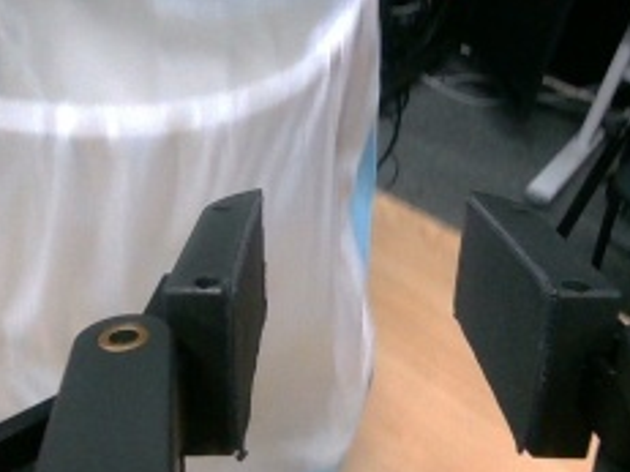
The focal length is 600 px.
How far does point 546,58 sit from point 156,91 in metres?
1.52

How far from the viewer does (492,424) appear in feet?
1.18

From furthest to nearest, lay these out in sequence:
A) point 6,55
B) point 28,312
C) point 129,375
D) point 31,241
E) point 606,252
point 606,252
point 6,55
point 28,312
point 31,241
point 129,375

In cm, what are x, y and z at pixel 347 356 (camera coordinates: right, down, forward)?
(1.2, 4.5, 22.6)

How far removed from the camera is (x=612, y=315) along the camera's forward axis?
7.4 centimetres

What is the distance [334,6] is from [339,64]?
0.09 metres

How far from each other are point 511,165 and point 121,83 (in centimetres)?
154.2

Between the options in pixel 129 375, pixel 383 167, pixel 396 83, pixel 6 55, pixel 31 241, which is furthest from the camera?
pixel 396 83

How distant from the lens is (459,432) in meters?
0.35

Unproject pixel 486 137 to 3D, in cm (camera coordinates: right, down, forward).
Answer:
(52.0, -29.8, 179.6)

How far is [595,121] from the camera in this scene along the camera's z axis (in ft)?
5.58

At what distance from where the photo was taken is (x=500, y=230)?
0.294 feet

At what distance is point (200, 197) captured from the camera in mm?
146

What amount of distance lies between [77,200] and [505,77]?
181.9 centimetres

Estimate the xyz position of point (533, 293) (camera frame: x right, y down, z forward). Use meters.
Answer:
(0.028, 0.007, 0.078)

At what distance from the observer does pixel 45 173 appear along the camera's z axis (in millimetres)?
133

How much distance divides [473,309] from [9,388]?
0.17 metres

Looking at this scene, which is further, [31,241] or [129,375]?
[31,241]

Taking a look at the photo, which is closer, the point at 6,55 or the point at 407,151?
the point at 6,55

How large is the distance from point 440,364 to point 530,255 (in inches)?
12.62

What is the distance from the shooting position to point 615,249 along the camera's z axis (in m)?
1.38

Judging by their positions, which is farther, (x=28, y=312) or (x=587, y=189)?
(x=587, y=189)

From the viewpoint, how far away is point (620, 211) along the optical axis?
911mm
